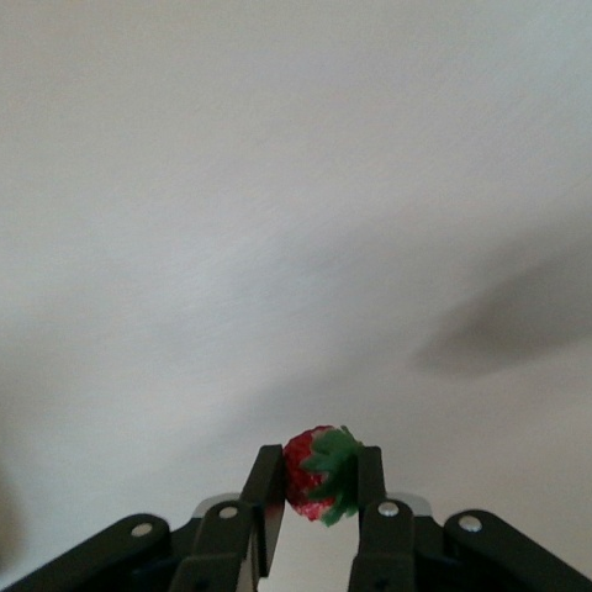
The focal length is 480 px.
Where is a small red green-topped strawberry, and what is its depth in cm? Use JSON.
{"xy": [320, 456], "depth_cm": 14.7}
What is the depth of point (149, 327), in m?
0.272
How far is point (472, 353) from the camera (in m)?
0.221
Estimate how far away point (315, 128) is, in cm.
21.0
